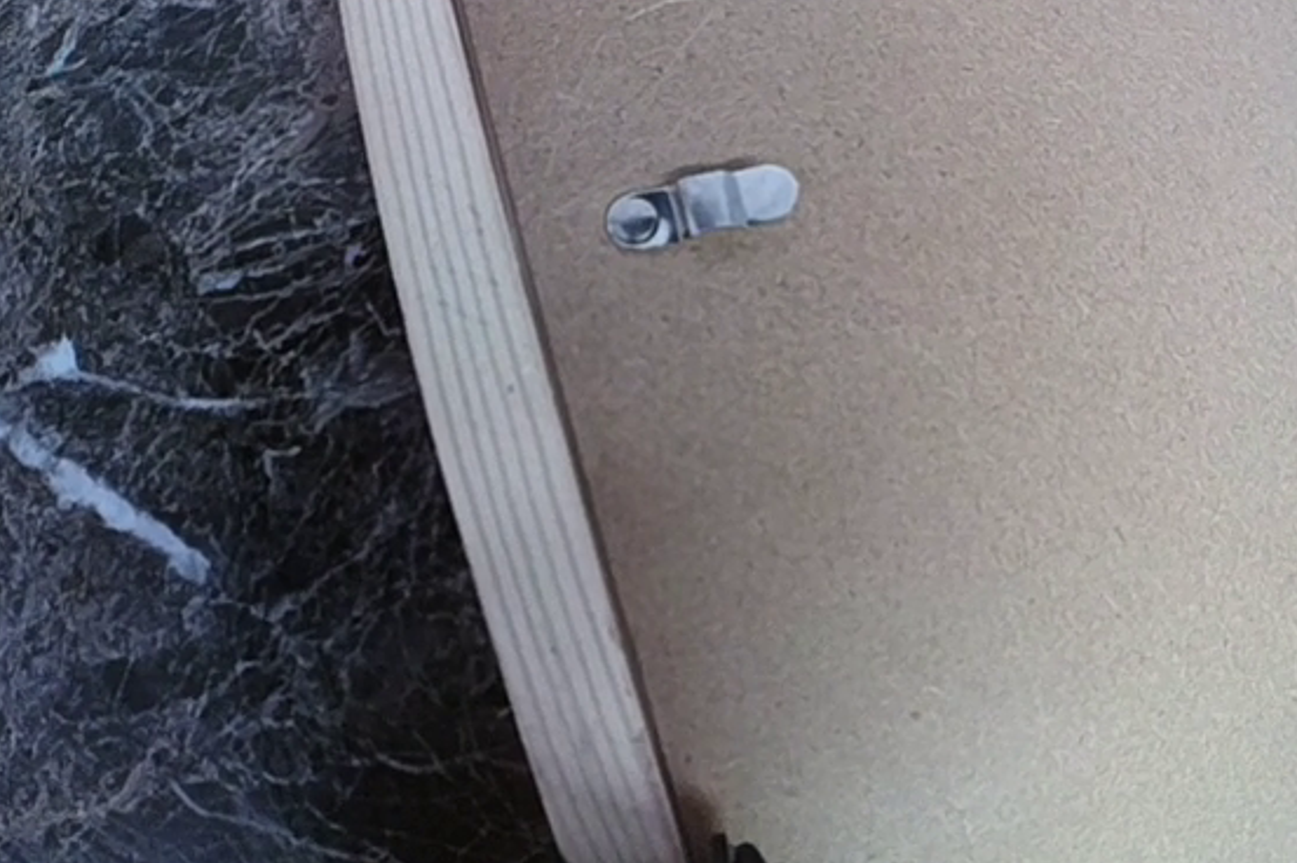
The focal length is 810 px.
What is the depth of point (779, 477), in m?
0.10
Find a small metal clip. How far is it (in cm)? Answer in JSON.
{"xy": [700, 205], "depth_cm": 10.3}
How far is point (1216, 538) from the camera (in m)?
0.10
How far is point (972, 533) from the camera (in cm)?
10.3
